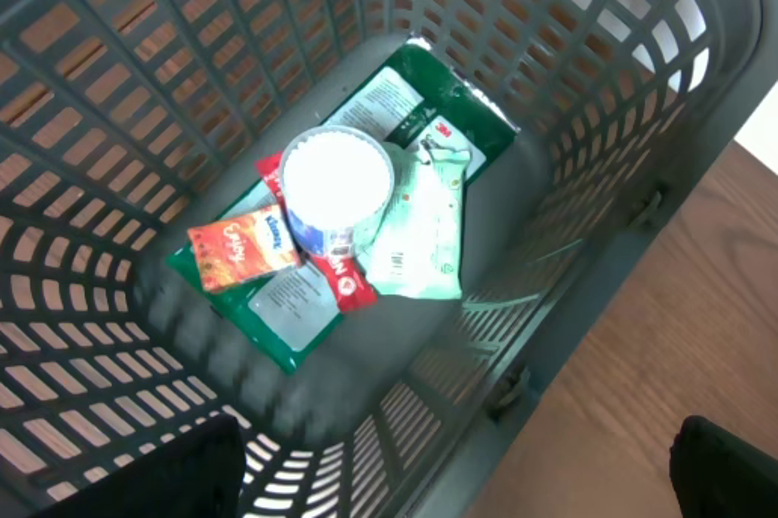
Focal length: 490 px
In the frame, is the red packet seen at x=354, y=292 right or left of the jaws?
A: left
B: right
A
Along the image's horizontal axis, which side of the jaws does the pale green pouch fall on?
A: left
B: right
A
